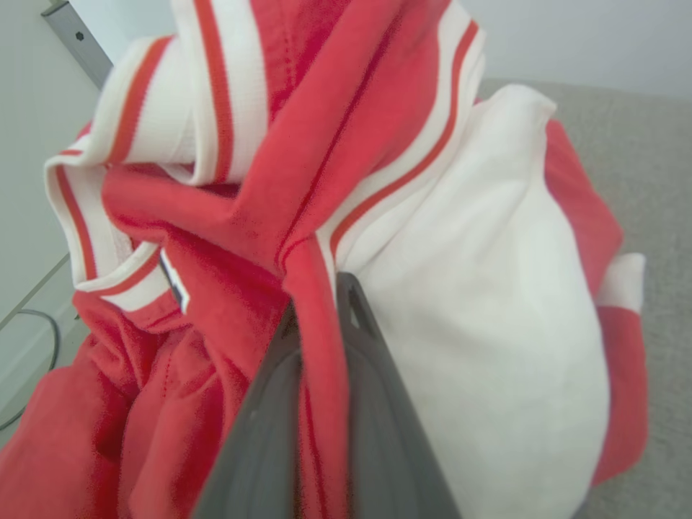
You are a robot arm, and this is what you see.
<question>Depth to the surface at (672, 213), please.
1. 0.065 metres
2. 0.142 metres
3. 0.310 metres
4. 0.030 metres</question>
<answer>2</answer>
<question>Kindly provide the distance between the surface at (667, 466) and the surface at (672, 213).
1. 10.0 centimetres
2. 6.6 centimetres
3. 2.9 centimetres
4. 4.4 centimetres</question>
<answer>1</answer>
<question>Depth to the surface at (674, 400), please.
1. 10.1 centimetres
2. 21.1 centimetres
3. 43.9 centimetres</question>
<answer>1</answer>
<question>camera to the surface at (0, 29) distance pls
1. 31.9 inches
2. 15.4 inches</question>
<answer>2</answer>
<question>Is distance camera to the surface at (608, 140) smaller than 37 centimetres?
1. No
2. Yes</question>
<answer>2</answer>
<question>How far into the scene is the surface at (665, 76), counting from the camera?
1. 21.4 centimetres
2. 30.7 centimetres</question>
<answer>2</answer>
